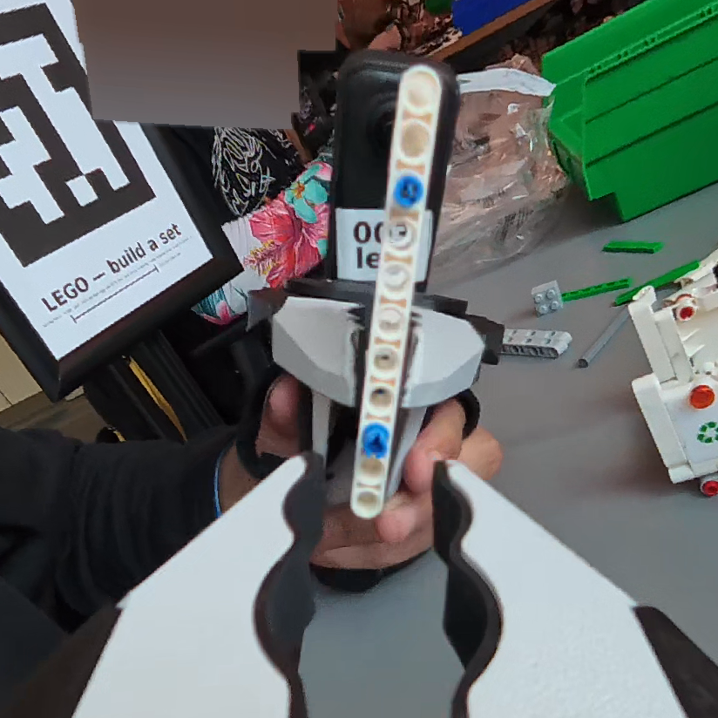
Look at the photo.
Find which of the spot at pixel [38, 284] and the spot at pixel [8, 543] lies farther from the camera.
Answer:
spot at pixel [38, 284]
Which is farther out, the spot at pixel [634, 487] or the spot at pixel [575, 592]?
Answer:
spot at pixel [634, 487]
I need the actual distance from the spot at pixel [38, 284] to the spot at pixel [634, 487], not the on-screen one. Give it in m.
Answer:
0.478
